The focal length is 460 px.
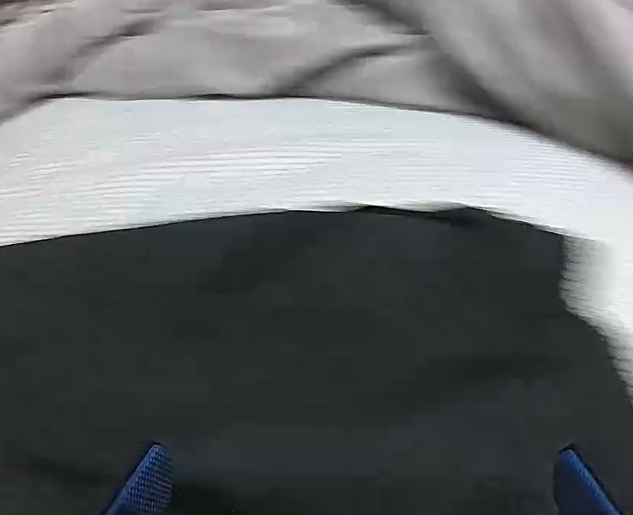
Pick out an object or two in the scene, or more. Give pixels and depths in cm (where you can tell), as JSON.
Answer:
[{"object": "pants", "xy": [230, 373]}, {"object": "bare mattress", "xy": [268, 153], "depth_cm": 38.9}]

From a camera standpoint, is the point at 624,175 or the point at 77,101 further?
the point at 77,101

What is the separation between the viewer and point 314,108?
0.461 m

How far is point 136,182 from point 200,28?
275 mm

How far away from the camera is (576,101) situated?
0.393m

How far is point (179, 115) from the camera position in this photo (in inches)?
18.29

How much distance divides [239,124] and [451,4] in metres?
0.258

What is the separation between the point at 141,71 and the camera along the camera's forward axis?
1.773 feet

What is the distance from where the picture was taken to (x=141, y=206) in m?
0.341

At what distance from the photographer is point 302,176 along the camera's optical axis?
1.174 ft

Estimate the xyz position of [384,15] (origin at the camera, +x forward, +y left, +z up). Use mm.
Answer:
(492, -73, 289)

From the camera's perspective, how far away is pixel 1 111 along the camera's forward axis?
1.755 feet

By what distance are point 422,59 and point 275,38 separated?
0.169m

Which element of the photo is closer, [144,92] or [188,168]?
[188,168]

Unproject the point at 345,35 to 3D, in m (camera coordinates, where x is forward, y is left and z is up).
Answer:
(0.484, -0.028, 0.254)

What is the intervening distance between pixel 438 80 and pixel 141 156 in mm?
319

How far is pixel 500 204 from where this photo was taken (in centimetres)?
32.7

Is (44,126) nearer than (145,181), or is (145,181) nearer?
(145,181)
